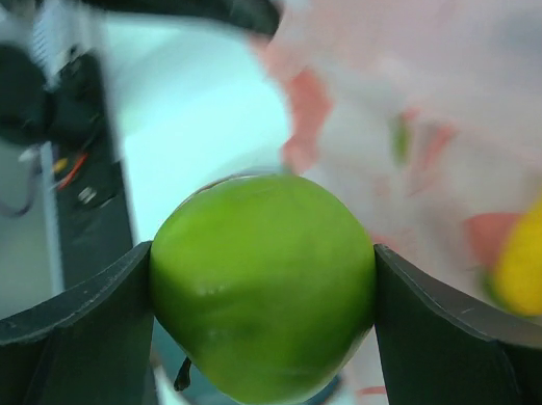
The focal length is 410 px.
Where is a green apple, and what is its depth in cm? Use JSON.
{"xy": [261, 306], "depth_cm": 11.7}
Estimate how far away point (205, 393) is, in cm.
36.6
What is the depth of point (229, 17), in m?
0.169
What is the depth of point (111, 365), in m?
0.095
